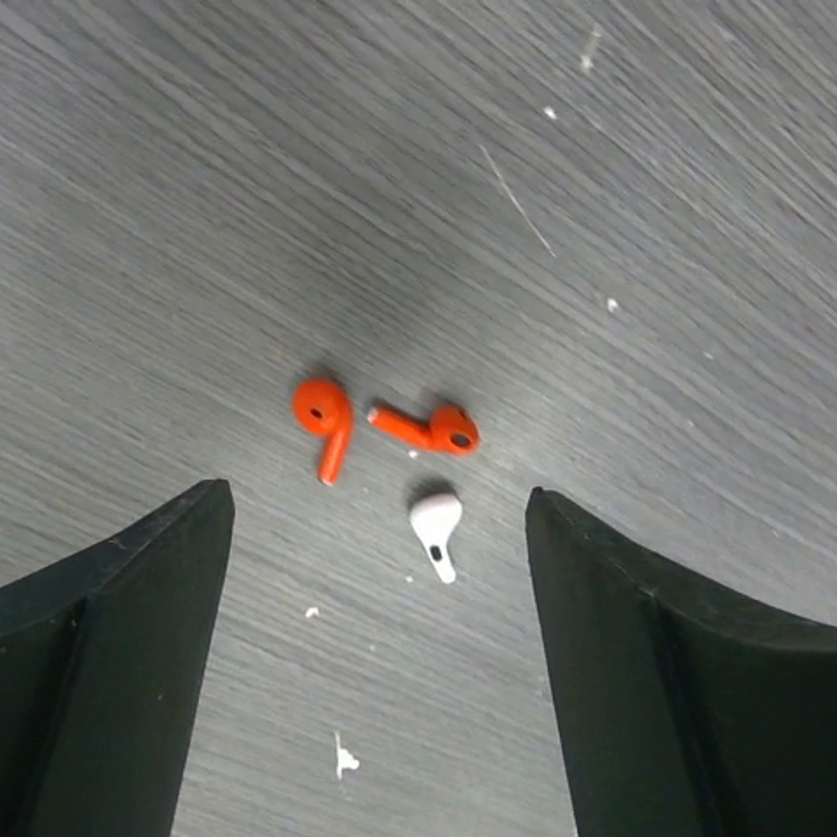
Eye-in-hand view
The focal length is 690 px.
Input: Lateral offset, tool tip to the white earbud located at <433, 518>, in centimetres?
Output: 1.7 centimetres to the right.
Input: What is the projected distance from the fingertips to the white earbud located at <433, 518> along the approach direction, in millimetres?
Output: 27 millimetres.
